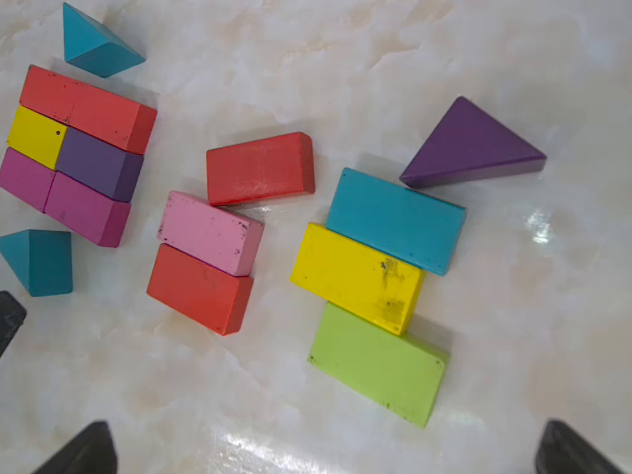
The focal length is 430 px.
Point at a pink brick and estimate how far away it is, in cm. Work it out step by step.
Location: (216, 235)
Edges: (199, 259), (219, 208)
Apparent size = √((219 − 199)² + (259 − 208)²) = 55 px
Actual size ≈ 3.0 cm
Distance = focal length × actual size / apparent size = 430 × 3.0 / 55 = 23.5 cm
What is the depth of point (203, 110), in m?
0.272
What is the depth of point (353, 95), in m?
0.233
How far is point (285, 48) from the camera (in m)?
0.253
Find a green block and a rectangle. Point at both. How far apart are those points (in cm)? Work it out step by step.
Green block: at (388, 368), depth ≈ 19.6 cm
Rectangle: at (354, 276), depth ≈ 20.6 cm
Difference in the image plane ≈ 4.0 cm
Depth difference = 20.6 − 19.6 = 1.0 cm
Straight-line distance = √(difference in the image plane² + depth difference²) = √(4.0² + 1.0²) = 4.1 cm
